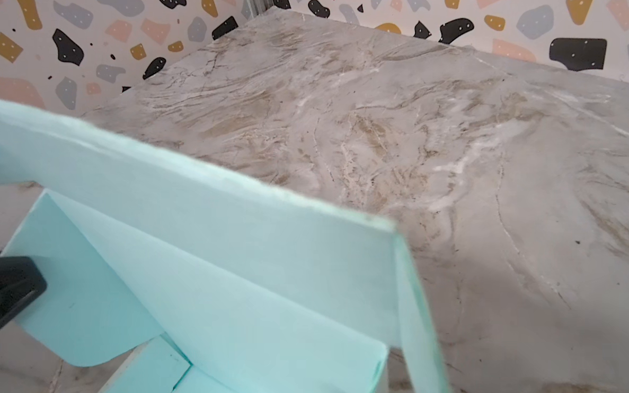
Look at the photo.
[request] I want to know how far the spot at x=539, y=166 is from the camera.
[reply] 29.4 centimetres
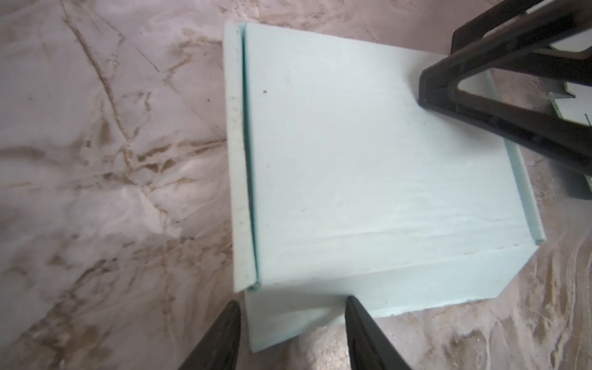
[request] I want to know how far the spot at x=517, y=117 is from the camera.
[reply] 8.4 centimetres
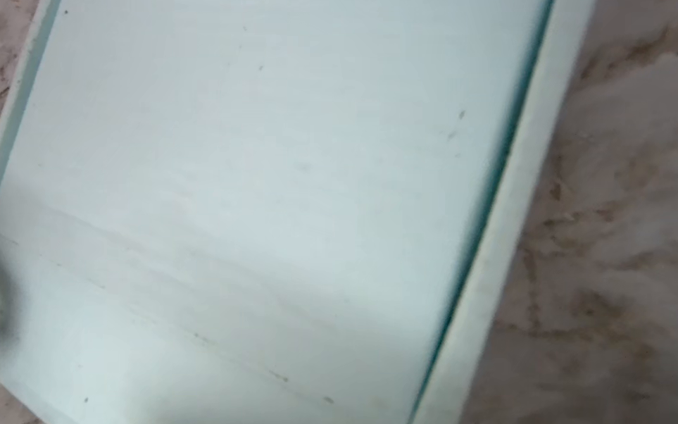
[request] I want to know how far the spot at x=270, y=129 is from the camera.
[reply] 10.8 centimetres
